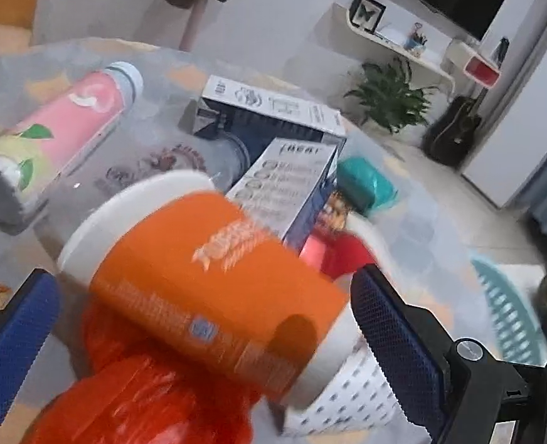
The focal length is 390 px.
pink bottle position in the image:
column 56, row 141
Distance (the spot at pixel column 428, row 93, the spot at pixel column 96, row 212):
99.1 inches
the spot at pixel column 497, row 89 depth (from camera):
93.7 inches
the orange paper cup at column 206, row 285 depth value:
5.5 inches
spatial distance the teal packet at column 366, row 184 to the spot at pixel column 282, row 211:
4.5 inches
